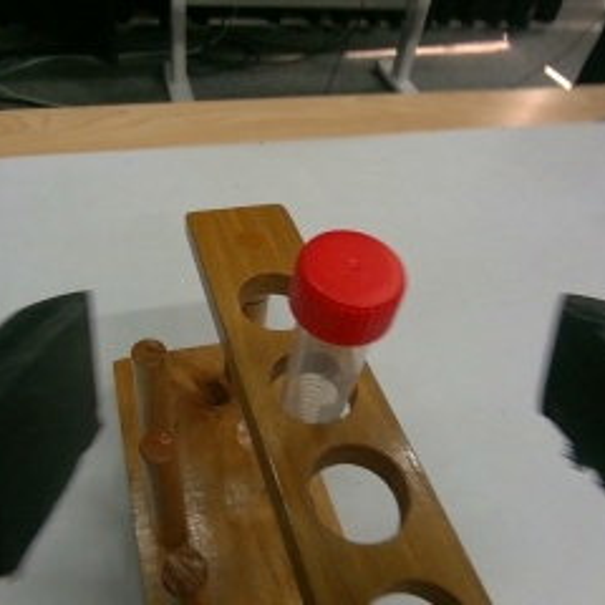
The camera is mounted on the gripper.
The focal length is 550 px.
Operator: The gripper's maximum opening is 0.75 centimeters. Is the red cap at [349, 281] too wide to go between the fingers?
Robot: Yes
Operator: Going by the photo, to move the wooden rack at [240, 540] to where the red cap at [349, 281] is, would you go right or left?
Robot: Right
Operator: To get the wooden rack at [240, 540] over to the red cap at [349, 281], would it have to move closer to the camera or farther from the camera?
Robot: Closer
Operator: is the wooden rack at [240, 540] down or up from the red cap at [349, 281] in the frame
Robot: Down
